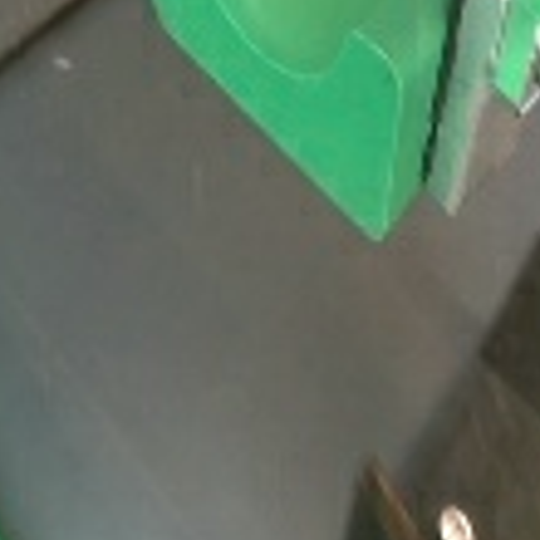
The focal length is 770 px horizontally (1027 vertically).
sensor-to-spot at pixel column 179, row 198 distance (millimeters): 304
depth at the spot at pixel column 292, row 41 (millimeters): 137
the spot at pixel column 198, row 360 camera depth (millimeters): 279
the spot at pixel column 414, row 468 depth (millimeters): 256
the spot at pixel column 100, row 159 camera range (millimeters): 311
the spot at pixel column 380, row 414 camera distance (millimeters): 271
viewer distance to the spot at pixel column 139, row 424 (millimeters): 270
